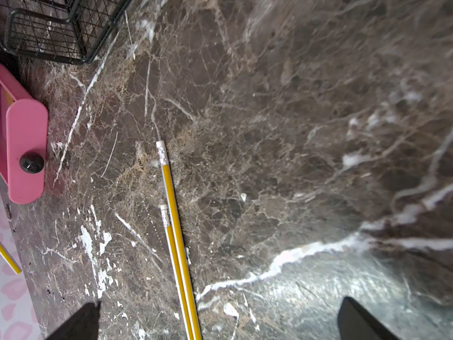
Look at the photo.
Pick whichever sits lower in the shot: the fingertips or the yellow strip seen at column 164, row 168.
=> The fingertips.
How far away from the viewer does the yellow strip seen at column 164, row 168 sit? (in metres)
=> 0.197m.
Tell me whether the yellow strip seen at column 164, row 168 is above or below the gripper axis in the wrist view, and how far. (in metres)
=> Up by 0.012m.
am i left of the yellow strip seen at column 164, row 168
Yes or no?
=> No.
